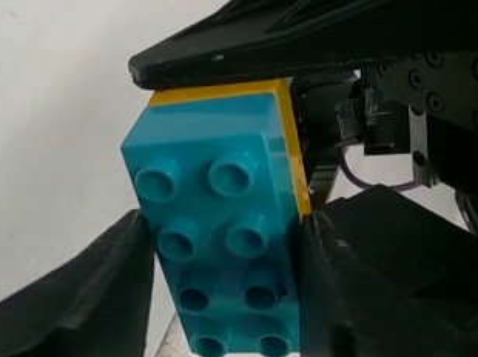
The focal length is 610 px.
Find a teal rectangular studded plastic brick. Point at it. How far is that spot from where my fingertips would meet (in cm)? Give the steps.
Where the fingertips would meet: at (219, 225), depth ≈ 14.9 cm
Teal rectangular studded plastic brick: at (218, 217), depth ≈ 13.3 cm
Forward = object depth - fingertip depth = 13.3 - 14.9 = -1.6 cm
Right of the fingertips ≈ 0.0 cm
Down from the fingertips ≈ -0.4 cm
Distance = sqrt(forward^2 + right^2 + down^2) = sqrt((-1.6)^2 + 0.0^2 + (-0.4)^2) = 1.6 cm
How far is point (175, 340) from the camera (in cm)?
43.4
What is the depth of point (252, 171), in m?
0.124
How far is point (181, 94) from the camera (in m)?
0.144
